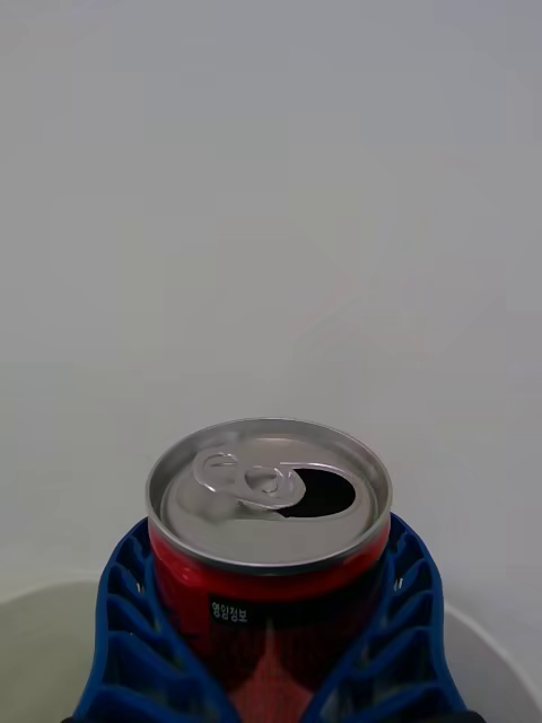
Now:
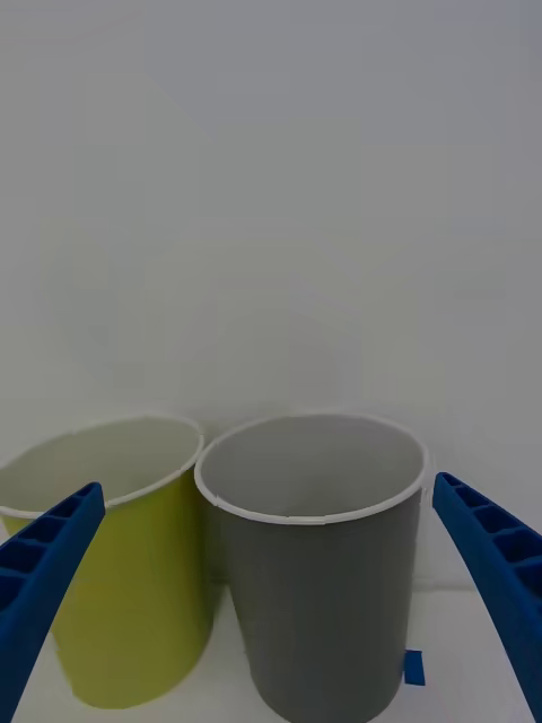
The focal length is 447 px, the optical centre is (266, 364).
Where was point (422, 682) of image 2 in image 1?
out of view
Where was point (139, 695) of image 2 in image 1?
out of view
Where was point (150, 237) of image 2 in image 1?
[79, 332]
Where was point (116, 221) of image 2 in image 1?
[20, 307]
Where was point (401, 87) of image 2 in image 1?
[517, 81]
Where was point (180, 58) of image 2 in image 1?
[104, 18]
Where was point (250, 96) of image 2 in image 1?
[238, 94]
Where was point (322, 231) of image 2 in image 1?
[364, 326]
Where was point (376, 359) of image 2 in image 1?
[442, 512]
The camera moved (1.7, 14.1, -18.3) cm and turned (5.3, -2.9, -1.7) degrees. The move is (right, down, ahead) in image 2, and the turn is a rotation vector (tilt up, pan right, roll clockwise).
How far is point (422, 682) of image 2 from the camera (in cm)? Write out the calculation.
Match in image 1: out of view, so can't triangulate
Depth by eye: about 41.6 cm
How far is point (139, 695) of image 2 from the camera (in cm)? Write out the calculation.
Match in image 1: out of view, so can't triangulate
Depth by eye: about 42.1 cm
